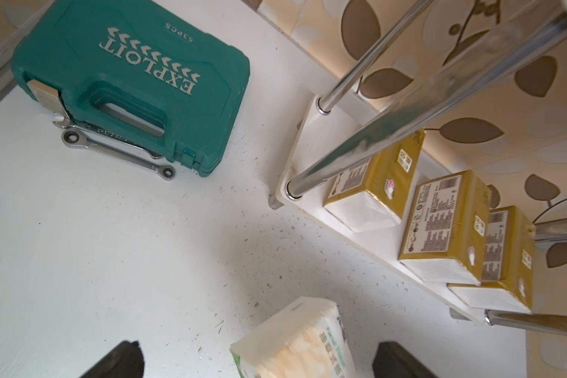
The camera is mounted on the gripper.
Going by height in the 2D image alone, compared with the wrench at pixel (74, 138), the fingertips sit lower.
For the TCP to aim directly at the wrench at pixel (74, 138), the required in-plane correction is 23.7 centimeters left and 2.5 centimeters up.
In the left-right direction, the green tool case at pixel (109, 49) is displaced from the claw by 18.4 centimeters left.
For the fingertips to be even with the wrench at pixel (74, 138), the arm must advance 26.2 centimeters.
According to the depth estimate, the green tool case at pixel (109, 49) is 30.4 centimeters from the camera.
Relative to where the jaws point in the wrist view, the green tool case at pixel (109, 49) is 11.9 centimeters up.
